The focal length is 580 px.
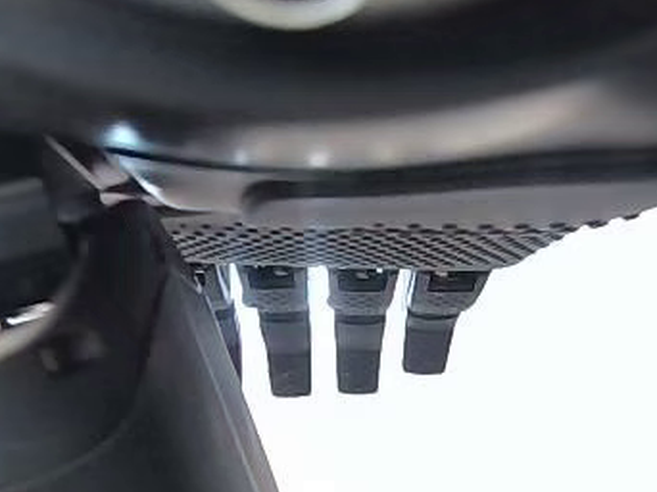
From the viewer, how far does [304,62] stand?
5.2 cm

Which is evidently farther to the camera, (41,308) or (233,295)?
(233,295)

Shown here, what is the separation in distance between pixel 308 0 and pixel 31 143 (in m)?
0.03

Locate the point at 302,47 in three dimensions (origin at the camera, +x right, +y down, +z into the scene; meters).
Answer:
(-0.002, -0.016, 0.052)

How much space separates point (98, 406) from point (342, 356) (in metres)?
0.13

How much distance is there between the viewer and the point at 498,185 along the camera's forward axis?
63mm

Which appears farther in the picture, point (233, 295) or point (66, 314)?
point (233, 295)

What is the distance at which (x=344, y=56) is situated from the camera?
52 millimetres

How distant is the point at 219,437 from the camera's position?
0.211 ft

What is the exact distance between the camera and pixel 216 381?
0.07m

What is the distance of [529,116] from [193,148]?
0.03 meters

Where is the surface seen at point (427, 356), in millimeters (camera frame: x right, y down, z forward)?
(29, 33, 167)

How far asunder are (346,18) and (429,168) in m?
0.02

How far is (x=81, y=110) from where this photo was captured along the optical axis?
52 millimetres

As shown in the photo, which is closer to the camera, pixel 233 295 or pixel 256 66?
pixel 256 66

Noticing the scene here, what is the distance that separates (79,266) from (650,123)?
2.23 inches

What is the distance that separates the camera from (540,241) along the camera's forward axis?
0.08 m

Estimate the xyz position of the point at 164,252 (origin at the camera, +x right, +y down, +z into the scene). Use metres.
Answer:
(-0.018, 0.001, 0.064)

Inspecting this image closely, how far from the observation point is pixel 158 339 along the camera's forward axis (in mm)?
59

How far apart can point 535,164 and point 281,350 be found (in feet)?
0.39

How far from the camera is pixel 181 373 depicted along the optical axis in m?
0.06
